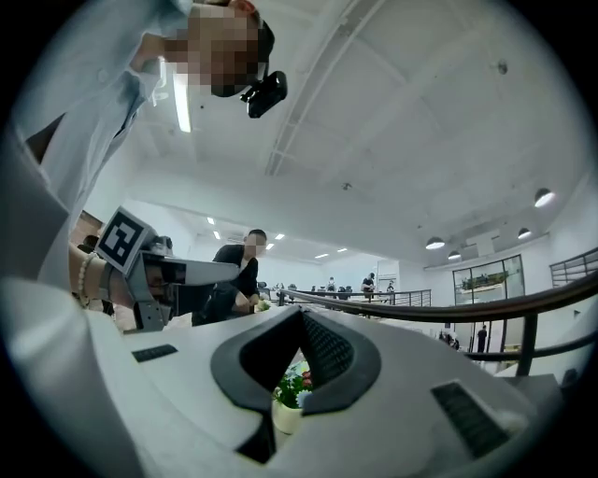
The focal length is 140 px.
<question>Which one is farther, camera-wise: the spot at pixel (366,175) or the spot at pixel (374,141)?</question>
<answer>The spot at pixel (366,175).</answer>
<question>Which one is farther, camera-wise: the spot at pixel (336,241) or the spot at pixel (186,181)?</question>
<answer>The spot at pixel (336,241).</answer>
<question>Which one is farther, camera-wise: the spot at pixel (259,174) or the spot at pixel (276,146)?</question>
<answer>The spot at pixel (259,174).</answer>
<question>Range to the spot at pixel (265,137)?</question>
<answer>217 centimetres.</answer>
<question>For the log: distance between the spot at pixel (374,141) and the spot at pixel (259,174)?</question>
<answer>245 centimetres.</answer>
